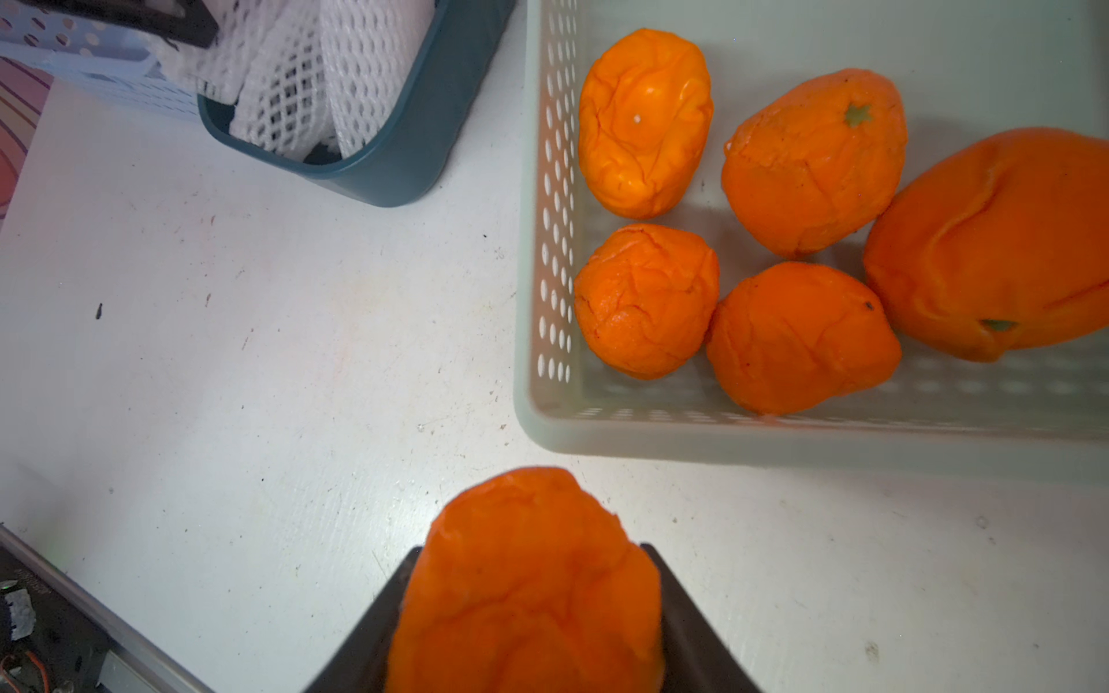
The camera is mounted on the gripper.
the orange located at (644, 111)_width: 0.06 m
